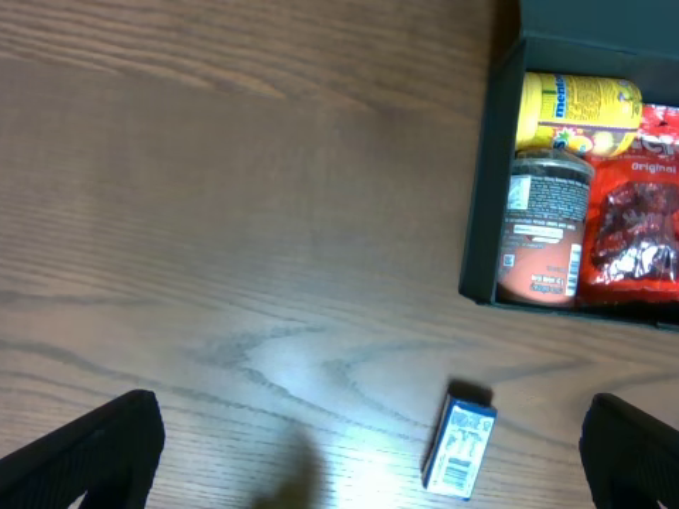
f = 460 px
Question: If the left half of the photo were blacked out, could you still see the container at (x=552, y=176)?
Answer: Yes.

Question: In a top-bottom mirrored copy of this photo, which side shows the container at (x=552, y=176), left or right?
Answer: Right.

